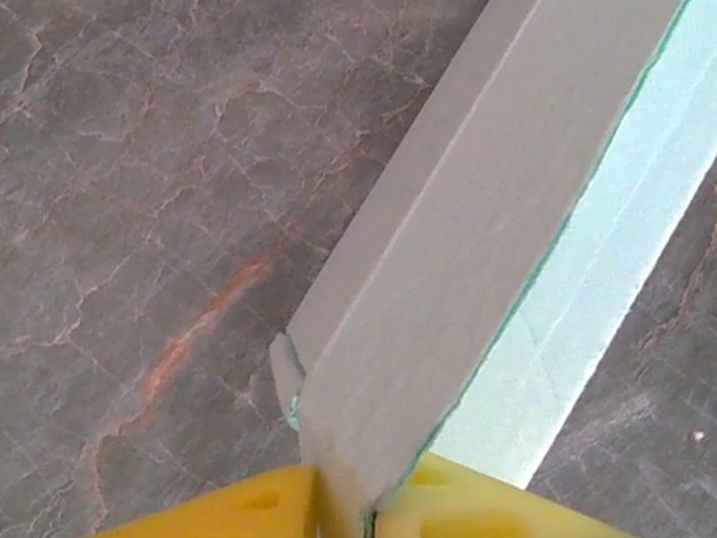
Q: distance between the spot at 68,52 and the spot at 217,330? In millimetres, please.
96 mm
What is the Euclidean distance between the spot at 233,306 and the spot at 292,507? In millimetres, please.
140 mm
Report the depth value at the spot at 68,52. In millimetres, please.
199 mm
